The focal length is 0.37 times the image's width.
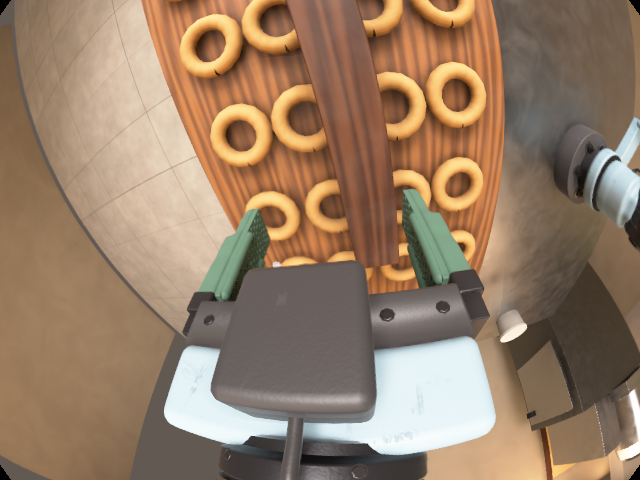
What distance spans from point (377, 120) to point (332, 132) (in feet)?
0.15

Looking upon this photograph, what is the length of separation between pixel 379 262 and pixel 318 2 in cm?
30.9

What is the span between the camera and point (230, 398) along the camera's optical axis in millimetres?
34

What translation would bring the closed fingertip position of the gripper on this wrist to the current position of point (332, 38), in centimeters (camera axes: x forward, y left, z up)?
(-0.6, -0.3, 15.8)

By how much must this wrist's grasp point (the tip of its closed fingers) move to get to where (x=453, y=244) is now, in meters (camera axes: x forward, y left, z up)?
(-0.062, -0.053, -0.018)

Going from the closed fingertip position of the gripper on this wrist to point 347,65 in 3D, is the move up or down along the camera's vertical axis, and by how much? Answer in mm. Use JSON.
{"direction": "up", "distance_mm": 137}

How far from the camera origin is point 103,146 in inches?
42.93

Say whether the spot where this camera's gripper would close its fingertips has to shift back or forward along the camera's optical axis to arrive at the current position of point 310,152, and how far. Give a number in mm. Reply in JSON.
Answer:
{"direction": "forward", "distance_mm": 137}

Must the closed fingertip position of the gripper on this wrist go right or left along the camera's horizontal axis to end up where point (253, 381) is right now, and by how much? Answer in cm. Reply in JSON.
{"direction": "left", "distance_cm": 2.0}

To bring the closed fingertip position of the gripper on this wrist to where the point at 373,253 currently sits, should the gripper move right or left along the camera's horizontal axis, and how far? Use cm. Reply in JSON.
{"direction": "right", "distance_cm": 6.2}

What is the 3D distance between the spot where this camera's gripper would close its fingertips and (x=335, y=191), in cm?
15.6

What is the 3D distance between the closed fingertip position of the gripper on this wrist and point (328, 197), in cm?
18.5

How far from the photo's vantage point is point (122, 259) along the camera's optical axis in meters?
1.84

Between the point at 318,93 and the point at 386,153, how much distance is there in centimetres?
8.9

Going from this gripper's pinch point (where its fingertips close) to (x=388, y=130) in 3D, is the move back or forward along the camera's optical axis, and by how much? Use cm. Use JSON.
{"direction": "forward", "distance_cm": 9.3}

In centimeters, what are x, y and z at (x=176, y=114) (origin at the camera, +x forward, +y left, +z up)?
(101.4, 79.9, 69.9)

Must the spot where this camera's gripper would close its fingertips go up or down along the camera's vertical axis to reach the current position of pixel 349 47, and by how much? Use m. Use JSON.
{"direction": "up", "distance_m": 0.151}

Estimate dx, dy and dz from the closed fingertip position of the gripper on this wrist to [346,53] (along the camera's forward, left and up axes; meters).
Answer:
(0.003, -0.015, 0.146)

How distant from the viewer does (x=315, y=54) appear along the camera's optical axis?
16.2cm

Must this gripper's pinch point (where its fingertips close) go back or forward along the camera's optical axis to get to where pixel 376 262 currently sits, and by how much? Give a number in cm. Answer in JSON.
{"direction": "forward", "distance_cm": 15.6}
